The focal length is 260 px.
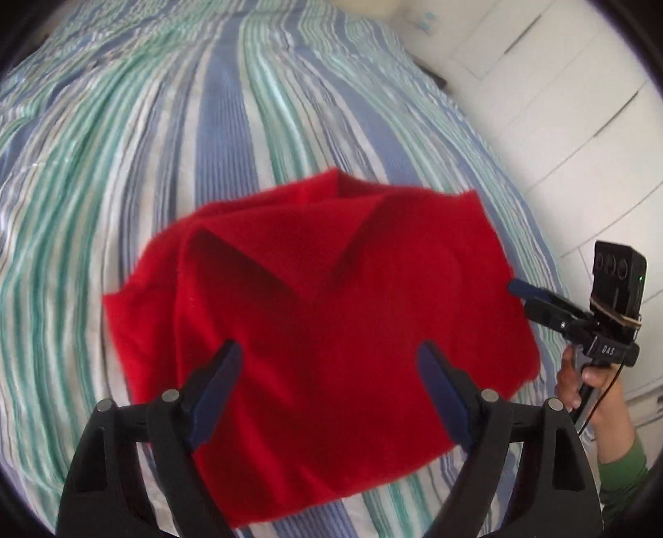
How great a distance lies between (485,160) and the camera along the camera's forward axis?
0.435 meters

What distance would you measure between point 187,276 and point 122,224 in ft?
0.261

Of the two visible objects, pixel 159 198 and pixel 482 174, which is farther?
pixel 482 174

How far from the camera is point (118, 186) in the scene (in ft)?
0.458

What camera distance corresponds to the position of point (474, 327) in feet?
0.631

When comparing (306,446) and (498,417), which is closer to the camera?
(498,417)

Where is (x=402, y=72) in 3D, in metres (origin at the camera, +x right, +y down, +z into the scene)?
(0.230, -0.617, 0.574)

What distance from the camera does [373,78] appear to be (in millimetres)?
432

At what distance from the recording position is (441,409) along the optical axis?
0.078m

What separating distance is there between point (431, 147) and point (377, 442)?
0.378 m

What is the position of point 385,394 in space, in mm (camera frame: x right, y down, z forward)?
(35, 73, 142)

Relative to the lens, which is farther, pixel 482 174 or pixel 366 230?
pixel 482 174

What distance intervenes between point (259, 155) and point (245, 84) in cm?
16.0

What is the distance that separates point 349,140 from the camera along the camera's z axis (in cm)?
26.1

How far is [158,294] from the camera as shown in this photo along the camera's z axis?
0.109 metres

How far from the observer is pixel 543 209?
3.009 ft

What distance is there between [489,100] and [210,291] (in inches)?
69.55

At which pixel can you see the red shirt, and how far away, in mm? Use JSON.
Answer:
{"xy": [332, 315], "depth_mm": 150}

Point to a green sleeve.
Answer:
(622,468)
